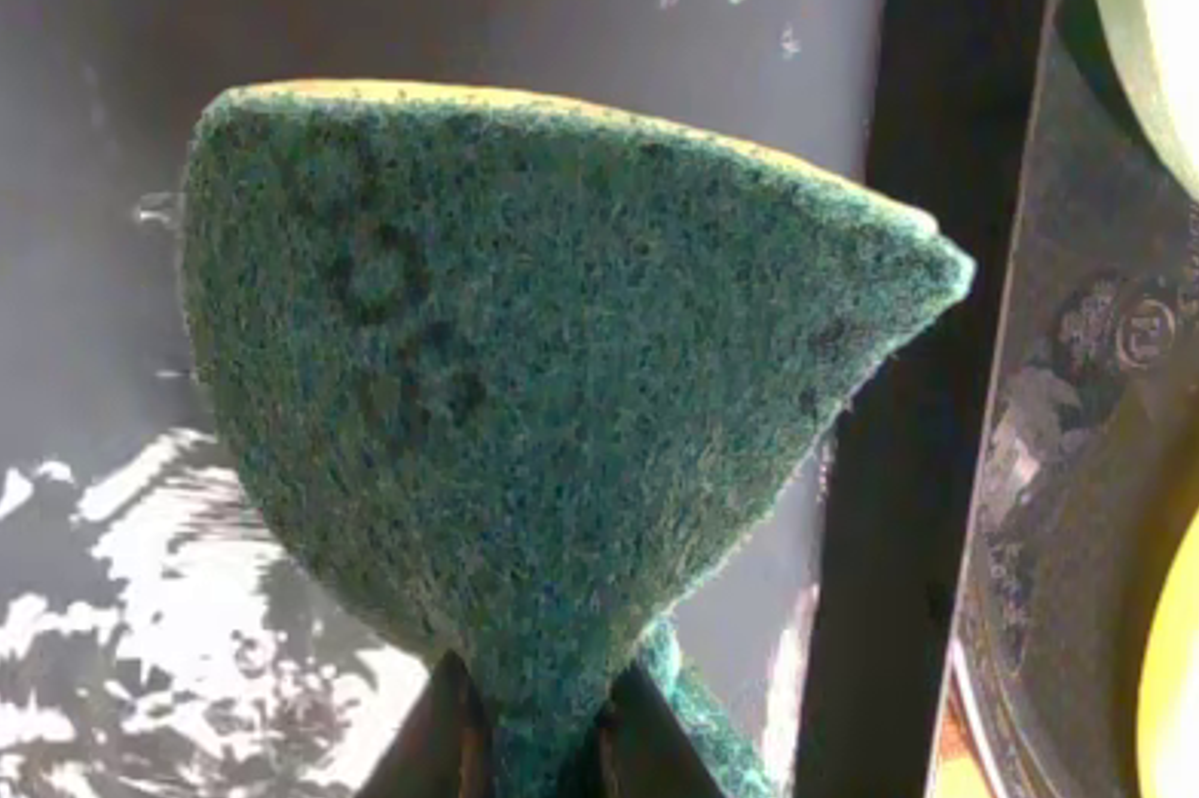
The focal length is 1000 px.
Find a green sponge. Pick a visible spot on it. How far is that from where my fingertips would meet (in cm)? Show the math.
Where the fingertips would meet: pixel (530, 701), depth ≈ 9.5 cm
Green sponge: pixel (533, 380), depth ≈ 8.0 cm
Ahead = object depth − fingertip depth = 8.0 − 9.5 = -1.5 cm
Right of the fingertips ≈ 0.0 cm
Down from the fingertips ≈ -3.1 cm
Distance = √(ahead² + right² + down²) = √((-1.5)² + 0.0² + (-3.1)²) = 3.4 cm
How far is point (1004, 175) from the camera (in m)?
0.148
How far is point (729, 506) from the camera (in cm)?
8.3
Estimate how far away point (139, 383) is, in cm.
16.0
